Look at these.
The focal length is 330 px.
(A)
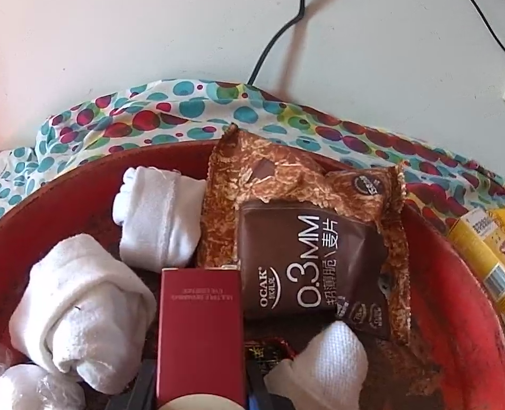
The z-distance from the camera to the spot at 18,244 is 151 millimeters.
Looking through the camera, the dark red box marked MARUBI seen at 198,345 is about 93 millimeters away.
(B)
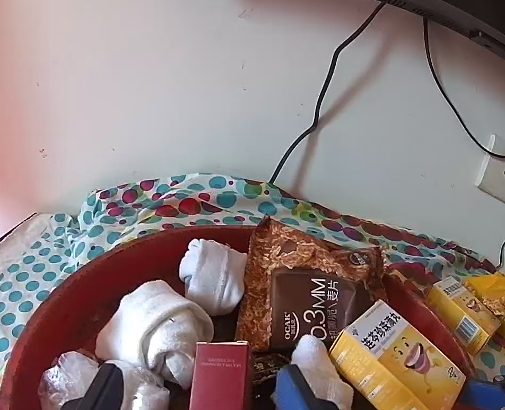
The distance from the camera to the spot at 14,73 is 487 millimeters.
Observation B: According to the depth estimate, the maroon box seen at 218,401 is 137 millimeters from the camera.
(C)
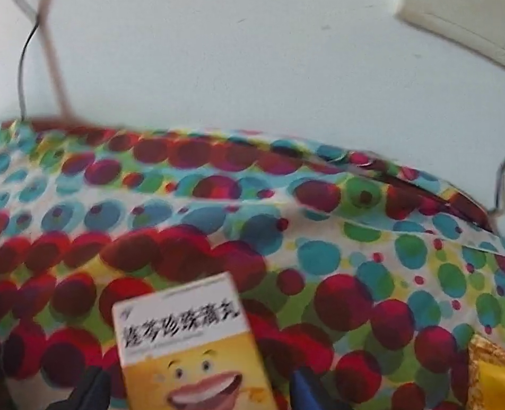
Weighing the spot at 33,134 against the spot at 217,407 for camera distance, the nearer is the spot at 217,407.
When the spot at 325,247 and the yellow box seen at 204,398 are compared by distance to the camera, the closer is the yellow box seen at 204,398.
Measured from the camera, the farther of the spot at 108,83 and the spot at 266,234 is the spot at 108,83.
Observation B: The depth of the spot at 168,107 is 472 millimeters.
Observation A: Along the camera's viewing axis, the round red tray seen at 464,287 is 178 millimeters out.
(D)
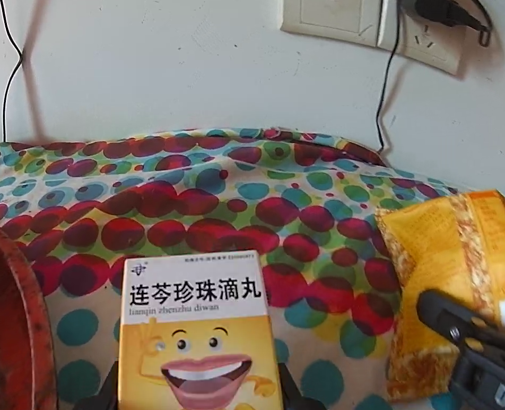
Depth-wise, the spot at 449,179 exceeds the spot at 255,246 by 118 millimeters.
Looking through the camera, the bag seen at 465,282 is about 138 millimeters away.
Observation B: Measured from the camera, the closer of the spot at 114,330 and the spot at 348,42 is the spot at 114,330.
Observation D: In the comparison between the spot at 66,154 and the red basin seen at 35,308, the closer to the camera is the red basin seen at 35,308.
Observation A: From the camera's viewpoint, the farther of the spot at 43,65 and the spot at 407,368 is the spot at 43,65.
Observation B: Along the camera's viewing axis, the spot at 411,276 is 353 millimeters out.
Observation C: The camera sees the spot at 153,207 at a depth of 195 millimeters.
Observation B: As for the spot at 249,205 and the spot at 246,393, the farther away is the spot at 249,205.
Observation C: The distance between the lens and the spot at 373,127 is 203 millimeters.
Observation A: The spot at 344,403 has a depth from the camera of 105 millimeters.
